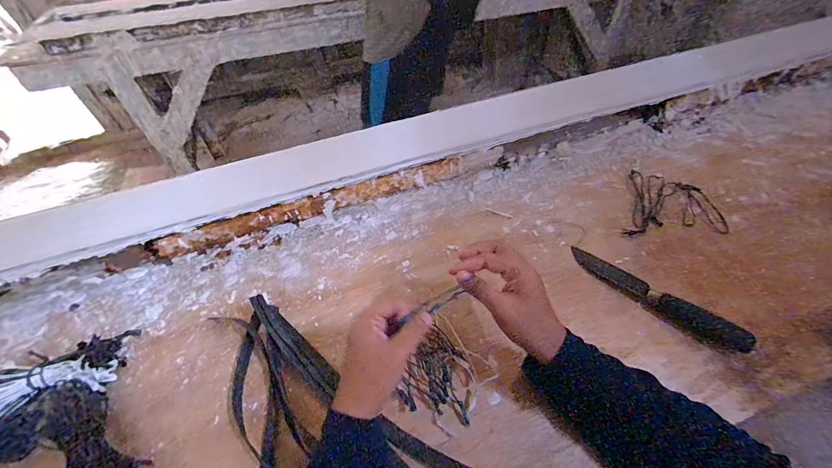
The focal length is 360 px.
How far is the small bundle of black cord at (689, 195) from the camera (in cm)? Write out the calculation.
Opposite edges: (631, 213), (728, 225)
Real size ≈ 15.4 cm
Apparent size = √((728 − 631)² + (225 − 213)²) = 98 px
Depth = focal length × real size ÷ apparent size = 360 × 15.4 ÷ 98 = 56.6 cm
